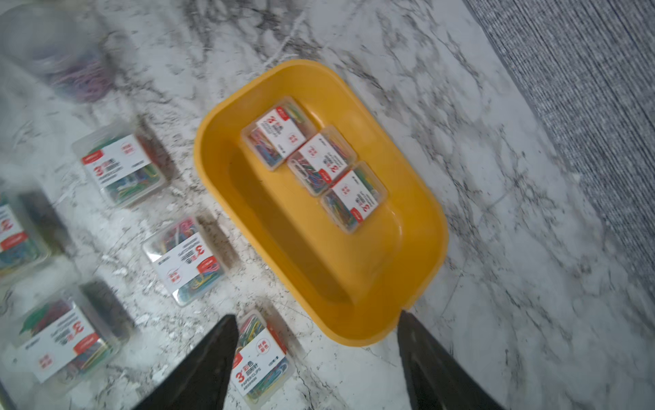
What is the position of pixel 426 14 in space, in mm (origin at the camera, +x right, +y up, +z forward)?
(173, 275, 365)

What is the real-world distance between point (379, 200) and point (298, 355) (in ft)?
0.598

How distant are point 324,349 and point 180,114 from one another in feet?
0.957

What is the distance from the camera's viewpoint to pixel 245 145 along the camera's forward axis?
0.264m

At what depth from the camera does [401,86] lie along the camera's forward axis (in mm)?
333

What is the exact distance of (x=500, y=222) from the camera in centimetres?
33.6

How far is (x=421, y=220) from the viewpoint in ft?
0.856

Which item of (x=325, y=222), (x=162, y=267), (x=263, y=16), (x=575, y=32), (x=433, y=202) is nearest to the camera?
(x=162, y=267)

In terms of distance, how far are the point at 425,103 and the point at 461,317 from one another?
0.279 metres

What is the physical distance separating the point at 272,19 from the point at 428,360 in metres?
0.364

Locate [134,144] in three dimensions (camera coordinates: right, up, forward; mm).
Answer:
(-177, 48, 220)

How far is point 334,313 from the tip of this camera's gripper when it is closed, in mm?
160

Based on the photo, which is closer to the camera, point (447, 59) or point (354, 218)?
point (354, 218)

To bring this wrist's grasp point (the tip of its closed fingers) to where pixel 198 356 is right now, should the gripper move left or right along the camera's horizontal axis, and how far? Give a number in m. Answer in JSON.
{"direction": "left", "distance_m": 0.038}

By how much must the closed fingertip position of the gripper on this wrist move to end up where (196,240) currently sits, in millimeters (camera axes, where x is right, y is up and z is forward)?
(-118, 14, 124)

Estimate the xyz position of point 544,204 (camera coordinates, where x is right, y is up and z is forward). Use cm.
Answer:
(35.7, -0.8, 36.1)

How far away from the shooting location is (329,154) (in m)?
0.258

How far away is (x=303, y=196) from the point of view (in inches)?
10.75

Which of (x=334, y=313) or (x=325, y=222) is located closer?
(x=334, y=313)

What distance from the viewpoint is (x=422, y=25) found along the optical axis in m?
0.360

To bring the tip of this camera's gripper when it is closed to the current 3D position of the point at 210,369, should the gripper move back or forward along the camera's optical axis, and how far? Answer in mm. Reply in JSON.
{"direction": "back", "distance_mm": 20}

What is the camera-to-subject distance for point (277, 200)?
0.265 metres

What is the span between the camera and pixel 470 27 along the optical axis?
383 millimetres

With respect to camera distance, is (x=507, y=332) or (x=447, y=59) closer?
(x=507, y=332)

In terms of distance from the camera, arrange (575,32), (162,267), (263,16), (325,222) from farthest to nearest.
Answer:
1. (575,32)
2. (263,16)
3. (325,222)
4. (162,267)

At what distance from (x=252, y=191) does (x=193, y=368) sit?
204 millimetres

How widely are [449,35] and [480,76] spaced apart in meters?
0.080
